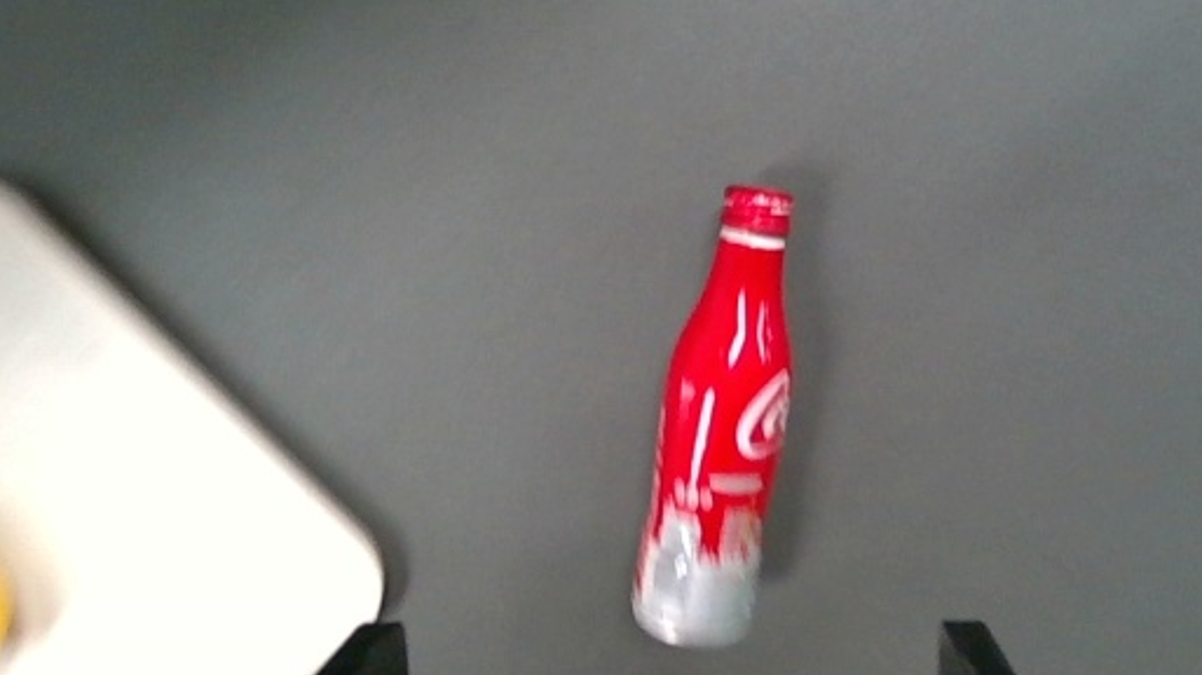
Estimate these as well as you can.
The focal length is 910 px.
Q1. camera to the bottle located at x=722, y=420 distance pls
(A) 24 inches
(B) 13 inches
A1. (B) 13 inches

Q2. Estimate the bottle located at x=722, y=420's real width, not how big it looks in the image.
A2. 2 inches

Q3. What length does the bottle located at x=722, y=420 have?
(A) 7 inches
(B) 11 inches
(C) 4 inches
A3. (A) 7 inches

